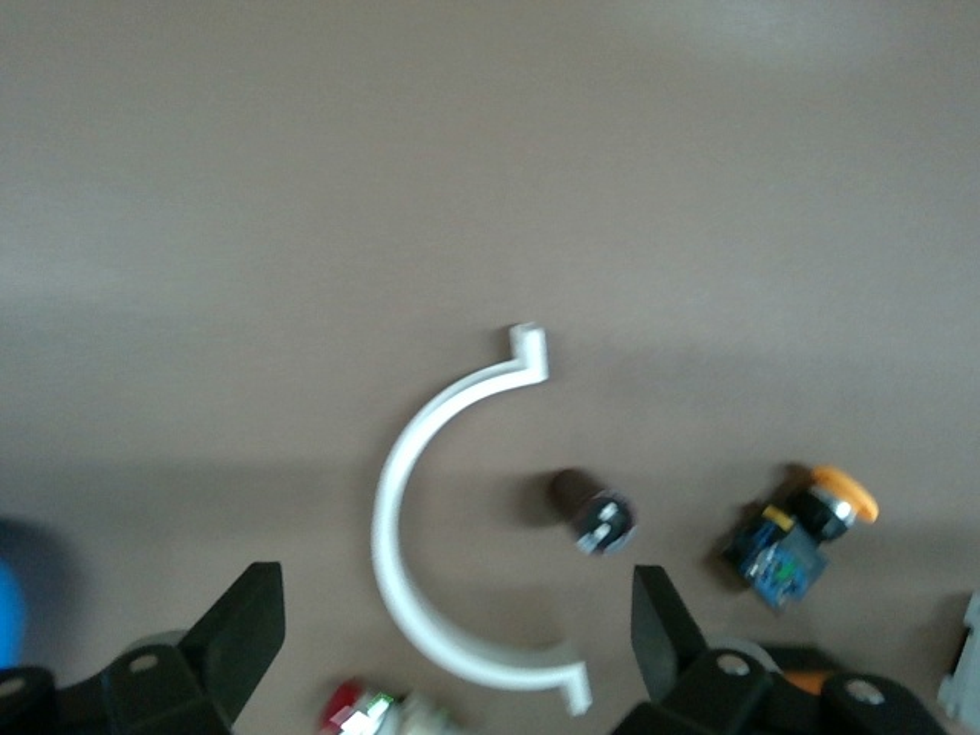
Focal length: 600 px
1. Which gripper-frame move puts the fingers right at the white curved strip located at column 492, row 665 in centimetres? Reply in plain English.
In the tool frame, the white curved strip located at column 492, row 665 is offset from the fingertips by 0.9 cm right, 9.2 cm down and 11.9 cm forward.
